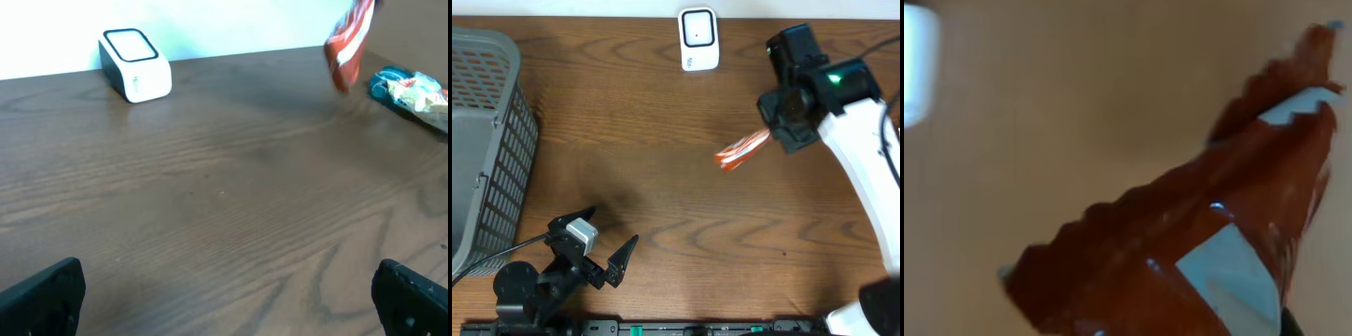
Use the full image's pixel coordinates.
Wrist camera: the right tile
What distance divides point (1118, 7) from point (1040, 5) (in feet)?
0.169

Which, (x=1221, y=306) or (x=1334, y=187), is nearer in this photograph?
(x=1221, y=306)

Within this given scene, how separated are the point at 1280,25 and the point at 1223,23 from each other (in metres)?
0.033

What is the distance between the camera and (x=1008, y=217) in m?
0.412

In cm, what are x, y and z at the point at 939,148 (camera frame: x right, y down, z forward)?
(-13.2, -1.4, 41.8)

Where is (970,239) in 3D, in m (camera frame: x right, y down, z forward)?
(-0.116, 0.055, 0.437)

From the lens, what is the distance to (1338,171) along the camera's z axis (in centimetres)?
29.1

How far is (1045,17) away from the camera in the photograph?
0.341 meters

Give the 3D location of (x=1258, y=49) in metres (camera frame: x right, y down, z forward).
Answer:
(0.073, -0.066, 0.288)

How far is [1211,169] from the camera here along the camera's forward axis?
10.2cm

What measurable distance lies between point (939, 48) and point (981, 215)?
0.122 meters

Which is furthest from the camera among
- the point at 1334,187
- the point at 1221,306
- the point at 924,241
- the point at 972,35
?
the point at 924,241

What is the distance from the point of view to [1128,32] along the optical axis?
12.60 inches

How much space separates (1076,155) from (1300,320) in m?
0.183

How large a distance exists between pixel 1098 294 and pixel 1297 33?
22.4 cm

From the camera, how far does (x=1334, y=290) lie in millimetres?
316

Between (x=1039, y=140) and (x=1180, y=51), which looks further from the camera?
(x=1039, y=140)

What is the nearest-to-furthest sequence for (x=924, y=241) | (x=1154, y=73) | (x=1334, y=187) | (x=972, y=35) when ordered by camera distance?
(x=1334, y=187) < (x=1154, y=73) < (x=972, y=35) < (x=924, y=241)

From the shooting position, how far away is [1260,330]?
3.30 inches

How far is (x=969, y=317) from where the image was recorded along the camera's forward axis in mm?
470

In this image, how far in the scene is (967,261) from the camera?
447mm

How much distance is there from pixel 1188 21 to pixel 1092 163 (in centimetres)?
11.6
